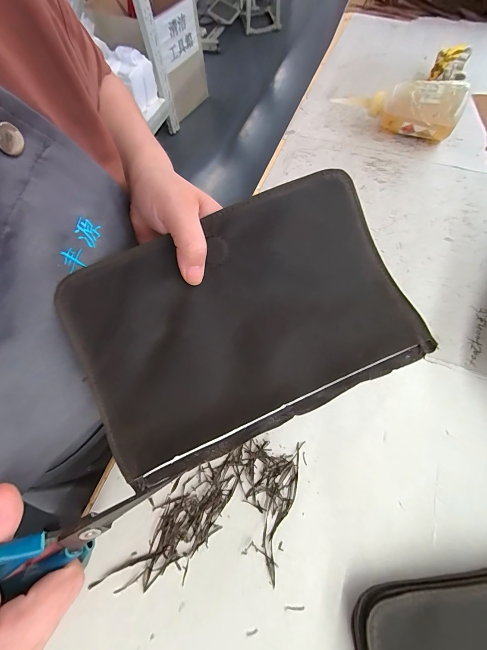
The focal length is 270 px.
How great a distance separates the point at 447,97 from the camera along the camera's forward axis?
13.99 inches

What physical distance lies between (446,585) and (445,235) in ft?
1.12

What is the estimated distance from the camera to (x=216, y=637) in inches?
8.11

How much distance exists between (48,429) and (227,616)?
188mm

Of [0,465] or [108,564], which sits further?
[108,564]

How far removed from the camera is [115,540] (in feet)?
0.74

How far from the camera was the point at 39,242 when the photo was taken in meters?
0.16

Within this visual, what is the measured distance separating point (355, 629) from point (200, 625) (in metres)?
0.11

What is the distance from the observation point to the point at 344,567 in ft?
0.72

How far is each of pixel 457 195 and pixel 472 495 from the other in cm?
35.0

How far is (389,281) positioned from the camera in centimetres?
20.5

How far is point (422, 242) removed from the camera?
33.8 cm

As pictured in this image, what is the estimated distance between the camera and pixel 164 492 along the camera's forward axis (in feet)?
0.78

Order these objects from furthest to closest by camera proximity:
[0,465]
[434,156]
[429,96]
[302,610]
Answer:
[434,156] > [429,96] > [302,610] > [0,465]

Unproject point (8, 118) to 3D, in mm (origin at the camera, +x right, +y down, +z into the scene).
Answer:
(-121, -106, 133)

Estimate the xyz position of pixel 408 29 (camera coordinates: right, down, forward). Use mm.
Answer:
(346, -627, 566)

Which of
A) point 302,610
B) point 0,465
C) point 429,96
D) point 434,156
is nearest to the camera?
point 0,465

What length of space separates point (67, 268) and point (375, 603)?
1.014 ft

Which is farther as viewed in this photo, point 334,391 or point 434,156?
point 434,156

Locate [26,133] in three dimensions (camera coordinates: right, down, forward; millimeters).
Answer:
(-119, -105, 142)

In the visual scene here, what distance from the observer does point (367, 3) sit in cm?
58.1

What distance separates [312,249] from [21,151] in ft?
0.60
